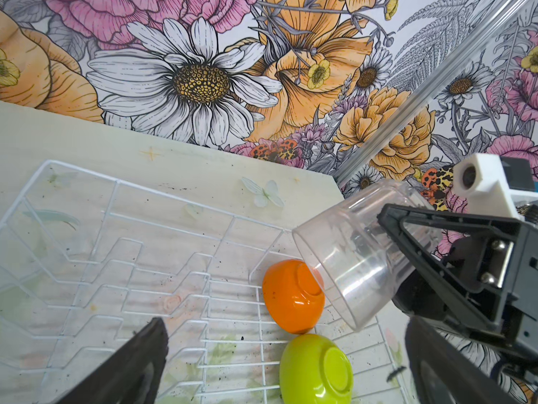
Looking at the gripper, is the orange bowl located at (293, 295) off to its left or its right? right
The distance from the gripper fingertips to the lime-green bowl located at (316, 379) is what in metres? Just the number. 0.279
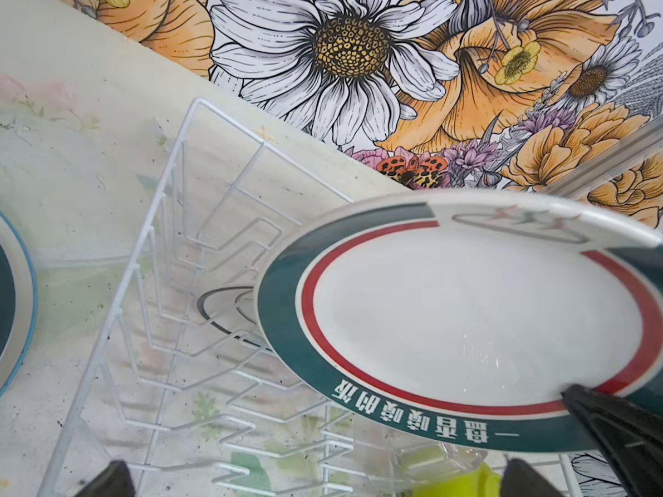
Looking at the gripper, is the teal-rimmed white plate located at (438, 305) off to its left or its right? right
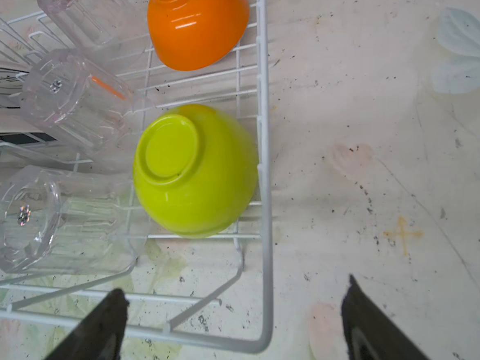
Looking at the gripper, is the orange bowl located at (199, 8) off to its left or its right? left
